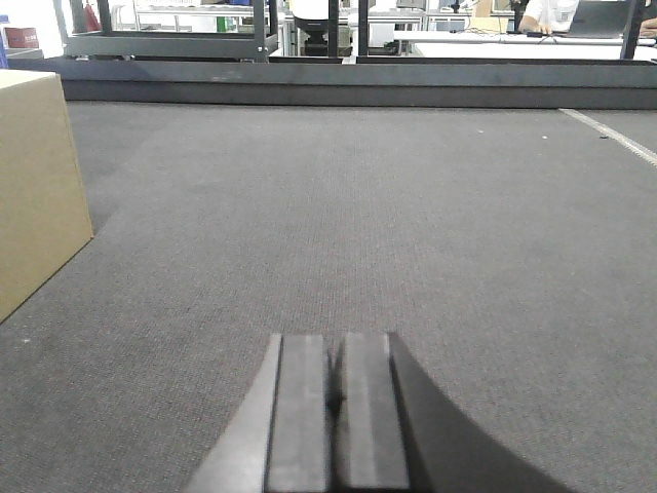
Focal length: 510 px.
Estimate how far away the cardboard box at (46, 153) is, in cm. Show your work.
Physical size ≈ 16.3 cm
Endpoints: (46, 73), (46, 280)
Size in pixels = 280 − 73 = 207 px
Distance = focal length × physical size / size in pixels = 510 × 16.3 / 207 = 40.2 cm
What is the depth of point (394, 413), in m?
0.085
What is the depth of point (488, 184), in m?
0.607
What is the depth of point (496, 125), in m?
0.849
